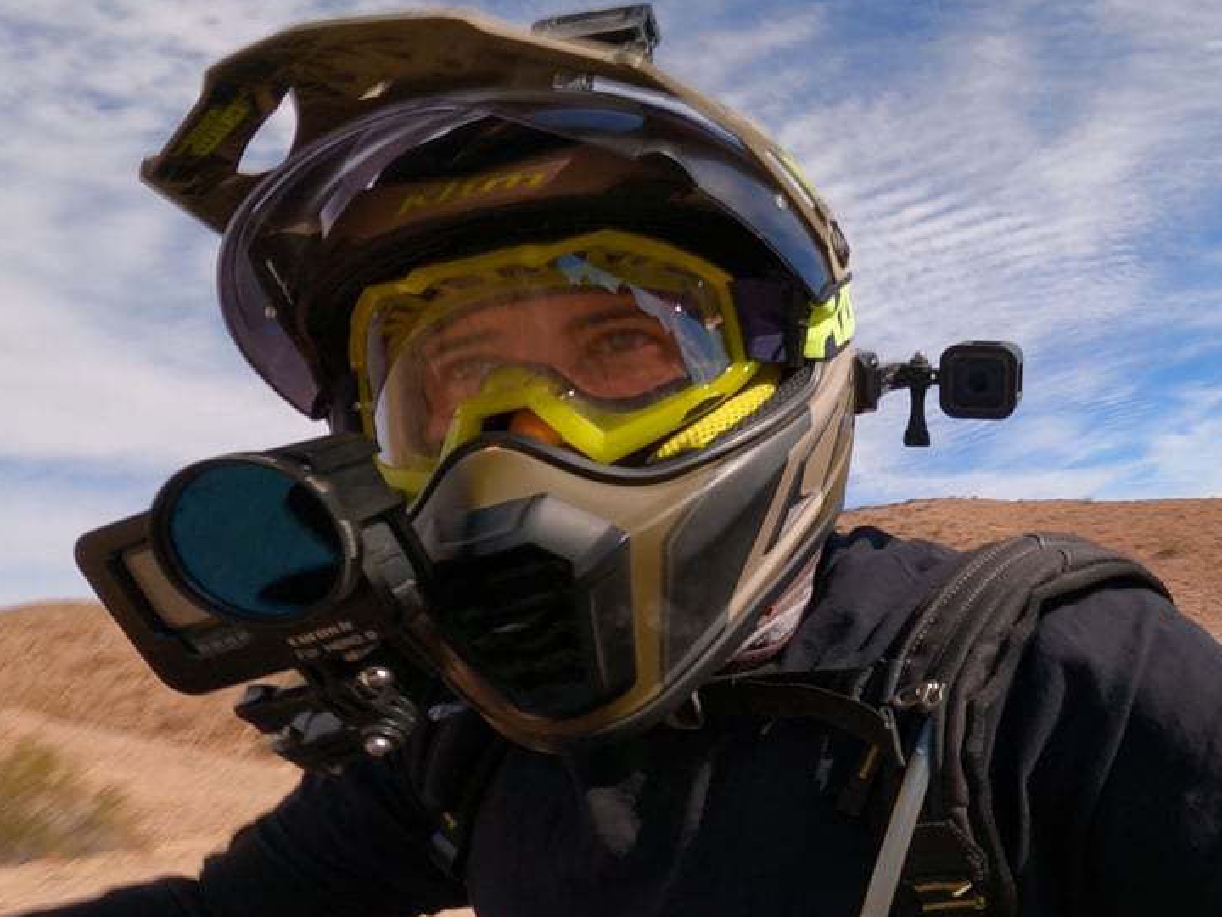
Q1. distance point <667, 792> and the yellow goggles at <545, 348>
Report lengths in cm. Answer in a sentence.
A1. That's roughly 20.7 centimetres.

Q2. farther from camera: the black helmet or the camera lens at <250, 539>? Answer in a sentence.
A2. The black helmet, it's more distant.

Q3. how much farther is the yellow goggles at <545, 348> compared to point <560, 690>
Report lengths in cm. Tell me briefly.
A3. Roughly 9.8 centimetres.

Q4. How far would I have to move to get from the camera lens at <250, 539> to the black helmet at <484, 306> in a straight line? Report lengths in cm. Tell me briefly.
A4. Estimated: 20.2 centimetres.

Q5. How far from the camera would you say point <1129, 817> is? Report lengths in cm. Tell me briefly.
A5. Close to 59.6 centimetres.

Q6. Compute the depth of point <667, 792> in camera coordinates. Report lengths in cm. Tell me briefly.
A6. 66.8 centimetres or so.

